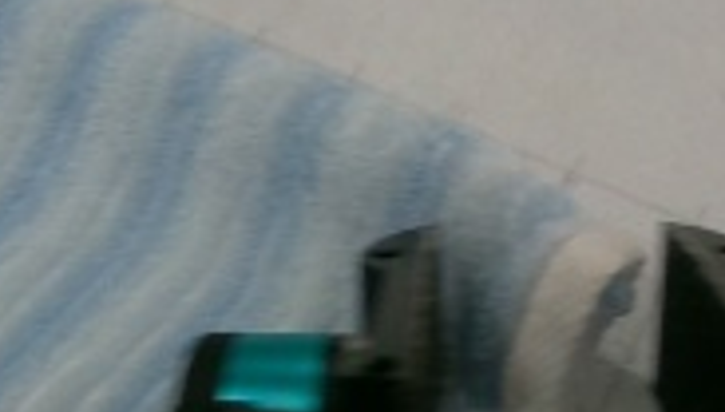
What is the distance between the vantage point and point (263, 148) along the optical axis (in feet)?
0.380

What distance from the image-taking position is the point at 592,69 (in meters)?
0.132

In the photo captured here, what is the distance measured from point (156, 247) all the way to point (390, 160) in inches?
1.23

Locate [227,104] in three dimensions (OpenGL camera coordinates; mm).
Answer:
(-18, 13, -120)

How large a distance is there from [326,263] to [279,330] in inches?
0.39

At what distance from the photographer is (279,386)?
0.078 meters

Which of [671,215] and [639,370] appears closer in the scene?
[639,370]

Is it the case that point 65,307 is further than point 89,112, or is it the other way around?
point 89,112

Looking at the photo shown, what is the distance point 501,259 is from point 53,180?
6.5 cm

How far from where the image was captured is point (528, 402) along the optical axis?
95mm

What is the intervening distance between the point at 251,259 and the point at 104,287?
1.8 centimetres

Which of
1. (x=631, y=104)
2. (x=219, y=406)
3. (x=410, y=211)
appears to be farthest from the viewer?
(x=631, y=104)

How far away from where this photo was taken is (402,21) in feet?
0.473

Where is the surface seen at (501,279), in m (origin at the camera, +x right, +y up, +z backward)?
(0.016, -0.008, -0.095)

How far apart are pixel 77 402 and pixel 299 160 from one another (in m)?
0.042

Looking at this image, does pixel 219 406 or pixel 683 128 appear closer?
pixel 219 406

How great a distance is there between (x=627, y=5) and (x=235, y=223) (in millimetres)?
73

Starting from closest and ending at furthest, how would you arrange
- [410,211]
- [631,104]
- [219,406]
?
[219,406] → [410,211] → [631,104]

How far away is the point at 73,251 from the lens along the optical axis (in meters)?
0.113

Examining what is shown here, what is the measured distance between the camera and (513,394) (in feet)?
0.298

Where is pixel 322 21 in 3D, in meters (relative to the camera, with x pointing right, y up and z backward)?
(-0.006, 0.030, -0.147)

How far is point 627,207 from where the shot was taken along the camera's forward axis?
118 mm

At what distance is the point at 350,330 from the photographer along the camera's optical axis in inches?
3.89
